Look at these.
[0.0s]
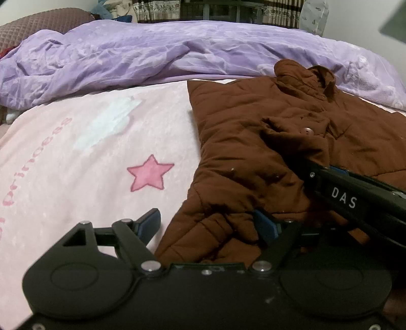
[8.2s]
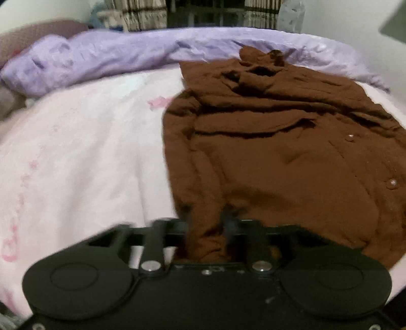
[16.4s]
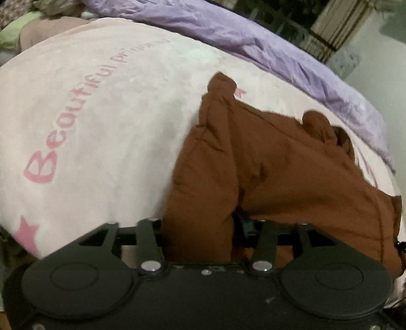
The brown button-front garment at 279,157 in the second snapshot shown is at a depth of 197 millimeters.
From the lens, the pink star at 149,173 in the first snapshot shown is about 197 millimeters away.
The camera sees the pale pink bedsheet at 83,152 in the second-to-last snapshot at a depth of 232 millimeters.
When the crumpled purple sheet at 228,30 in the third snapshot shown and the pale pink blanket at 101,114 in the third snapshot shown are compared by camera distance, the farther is the crumpled purple sheet.
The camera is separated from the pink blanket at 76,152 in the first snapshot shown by 220 millimeters.
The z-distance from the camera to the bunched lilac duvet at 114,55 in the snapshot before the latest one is 484 millimeters.
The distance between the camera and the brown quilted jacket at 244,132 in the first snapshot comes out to 169 millimeters.
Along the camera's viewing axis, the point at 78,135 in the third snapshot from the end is 246 millimeters out.
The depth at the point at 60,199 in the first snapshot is 168 millimeters.
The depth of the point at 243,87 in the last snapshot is 390 millimeters.
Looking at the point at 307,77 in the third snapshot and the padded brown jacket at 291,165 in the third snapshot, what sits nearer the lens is the padded brown jacket at 291,165 in the third snapshot.
